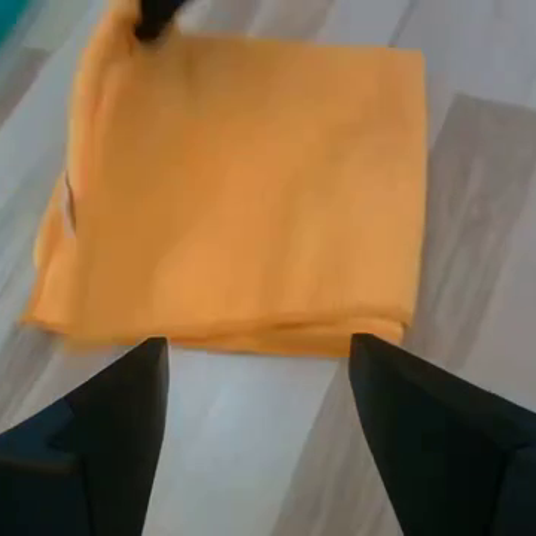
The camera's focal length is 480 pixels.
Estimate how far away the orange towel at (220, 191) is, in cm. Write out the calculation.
Real size ≈ 17.2 cm
Endpoints: (69, 164), (422, 228)
Size in the image = √((422 − 69)² + (228 − 164)²) = 359 px
Distance = focal length × real size / size in the image = 480 × 17.2 / 359 = 23.0 cm
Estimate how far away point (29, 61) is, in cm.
34.4
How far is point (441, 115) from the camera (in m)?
0.246
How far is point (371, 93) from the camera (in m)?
0.245
